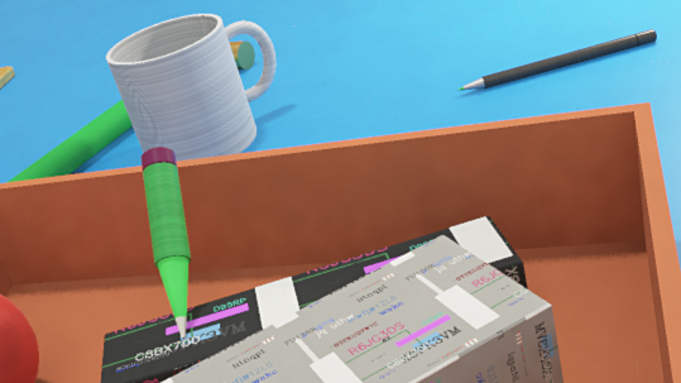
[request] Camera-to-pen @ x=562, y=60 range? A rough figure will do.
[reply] About 641 millimetres.
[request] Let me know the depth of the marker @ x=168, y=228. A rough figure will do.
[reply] The camera is 414 millimetres from the marker @ x=168, y=228.
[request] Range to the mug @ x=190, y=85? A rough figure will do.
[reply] Its depth is about 616 millimetres.
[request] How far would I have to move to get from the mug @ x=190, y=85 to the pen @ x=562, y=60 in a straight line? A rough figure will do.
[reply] The distance is about 269 millimetres.
